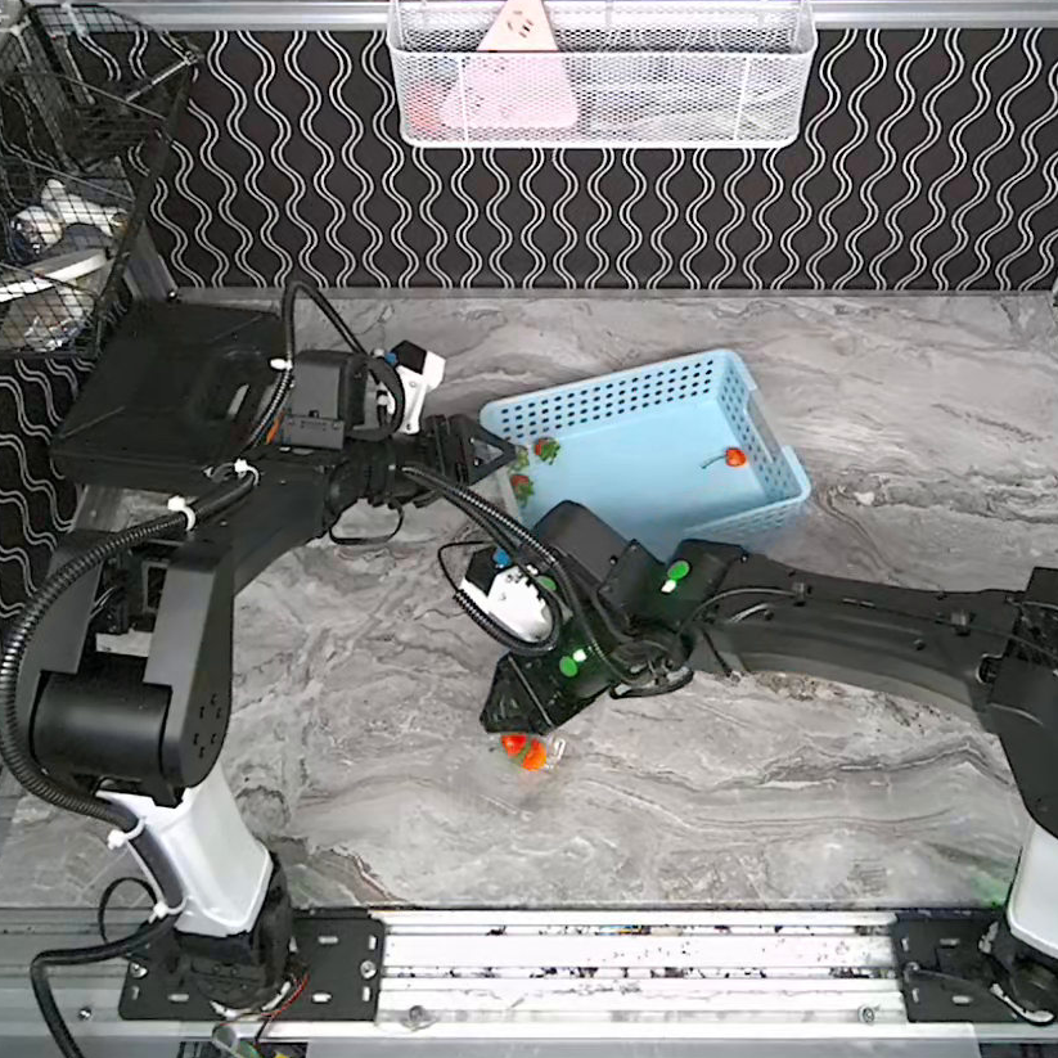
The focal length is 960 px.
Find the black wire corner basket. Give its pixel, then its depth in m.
(40, 157), 1.025 m
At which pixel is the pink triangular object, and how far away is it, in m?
(516, 77), 0.874 m
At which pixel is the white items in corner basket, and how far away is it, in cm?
(64, 241), 88.2 cm
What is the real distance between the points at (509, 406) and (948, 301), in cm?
60.0
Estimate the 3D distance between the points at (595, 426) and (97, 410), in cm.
54.0
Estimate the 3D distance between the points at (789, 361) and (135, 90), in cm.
76.5
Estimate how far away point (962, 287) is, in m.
1.263
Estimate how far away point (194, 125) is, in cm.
107.9
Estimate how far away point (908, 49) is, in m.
1.016
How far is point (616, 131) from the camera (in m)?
0.923
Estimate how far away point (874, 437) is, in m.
1.095
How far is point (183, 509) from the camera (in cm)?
54.9
